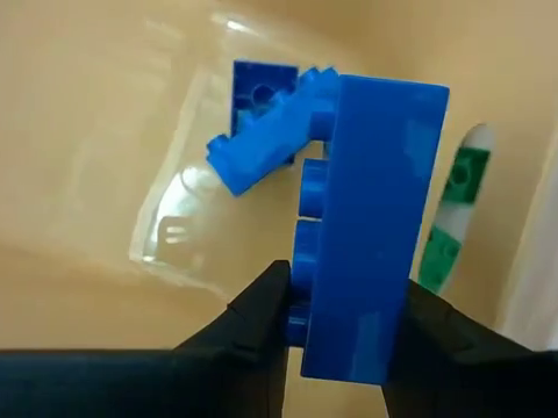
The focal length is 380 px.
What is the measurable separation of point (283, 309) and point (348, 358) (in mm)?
18

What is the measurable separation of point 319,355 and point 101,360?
0.180ft

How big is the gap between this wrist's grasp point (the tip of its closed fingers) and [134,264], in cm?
11.9

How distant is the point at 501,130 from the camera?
0.712 ft

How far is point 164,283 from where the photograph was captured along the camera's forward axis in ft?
0.625

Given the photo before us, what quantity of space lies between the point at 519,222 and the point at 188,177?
7.64 inches

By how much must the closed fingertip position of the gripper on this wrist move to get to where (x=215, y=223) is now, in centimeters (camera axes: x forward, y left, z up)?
(8.8, 4.7, 1.3)

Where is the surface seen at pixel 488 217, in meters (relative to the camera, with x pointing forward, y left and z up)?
(0.217, -0.125, -0.005)

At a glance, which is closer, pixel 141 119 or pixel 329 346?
pixel 329 346

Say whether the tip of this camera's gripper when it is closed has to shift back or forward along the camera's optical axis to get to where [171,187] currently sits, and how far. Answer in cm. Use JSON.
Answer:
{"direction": "forward", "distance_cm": 8.5}

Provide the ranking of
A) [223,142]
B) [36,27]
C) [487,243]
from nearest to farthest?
[223,142]
[36,27]
[487,243]

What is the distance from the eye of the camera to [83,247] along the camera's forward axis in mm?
187

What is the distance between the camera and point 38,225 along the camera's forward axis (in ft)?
0.610

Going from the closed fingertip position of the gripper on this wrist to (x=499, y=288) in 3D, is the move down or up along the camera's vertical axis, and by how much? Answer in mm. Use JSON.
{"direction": "down", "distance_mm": 28}

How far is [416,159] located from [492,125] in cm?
18.4

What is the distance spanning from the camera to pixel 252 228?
0.199 m

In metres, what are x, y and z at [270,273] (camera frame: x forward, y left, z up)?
(0.093, 0.002, -0.016)

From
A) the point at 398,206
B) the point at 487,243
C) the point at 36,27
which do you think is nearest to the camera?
the point at 398,206

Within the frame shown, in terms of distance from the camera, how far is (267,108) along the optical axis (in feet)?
0.552

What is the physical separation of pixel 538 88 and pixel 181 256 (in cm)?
22.8

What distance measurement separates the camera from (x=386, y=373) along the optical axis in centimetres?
8.2

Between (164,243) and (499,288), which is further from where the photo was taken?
(499,288)

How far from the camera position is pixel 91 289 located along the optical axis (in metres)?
0.177

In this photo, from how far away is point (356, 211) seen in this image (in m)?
0.072

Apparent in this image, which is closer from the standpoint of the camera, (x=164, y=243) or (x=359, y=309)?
(x=359, y=309)

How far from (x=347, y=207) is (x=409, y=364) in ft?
0.107

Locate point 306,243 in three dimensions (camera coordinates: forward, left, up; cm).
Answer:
(8.1, -0.6, -0.7)
